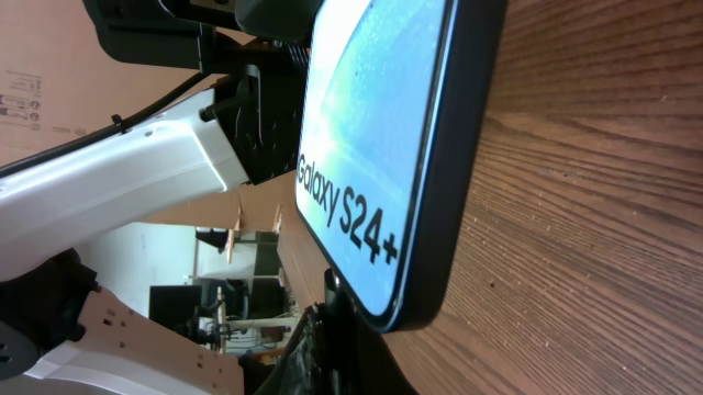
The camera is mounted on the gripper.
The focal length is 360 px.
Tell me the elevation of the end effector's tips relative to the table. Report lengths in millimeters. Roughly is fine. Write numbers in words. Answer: one hundred sixty millimetres
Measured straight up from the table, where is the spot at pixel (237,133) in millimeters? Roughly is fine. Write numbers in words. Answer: one hundred eighty-three millimetres
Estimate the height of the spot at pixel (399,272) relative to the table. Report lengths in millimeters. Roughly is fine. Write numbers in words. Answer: one hundred seventy-two millimetres
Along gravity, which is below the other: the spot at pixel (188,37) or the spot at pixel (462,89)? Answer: the spot at pixel (462,89)
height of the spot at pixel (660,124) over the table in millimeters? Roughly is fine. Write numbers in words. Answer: zero millimetres
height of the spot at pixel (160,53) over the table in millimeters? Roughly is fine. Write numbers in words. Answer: two hundred twenty-eight millimetres
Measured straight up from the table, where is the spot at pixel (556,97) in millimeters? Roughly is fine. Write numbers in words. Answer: zero millimetres
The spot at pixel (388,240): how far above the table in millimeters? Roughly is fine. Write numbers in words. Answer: one hundred seventy-three millimetres
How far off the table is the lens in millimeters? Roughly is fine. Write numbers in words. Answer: one hundred ninety-nine millimetres
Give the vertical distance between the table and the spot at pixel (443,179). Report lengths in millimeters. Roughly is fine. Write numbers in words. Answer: one hundred seventy millimetres
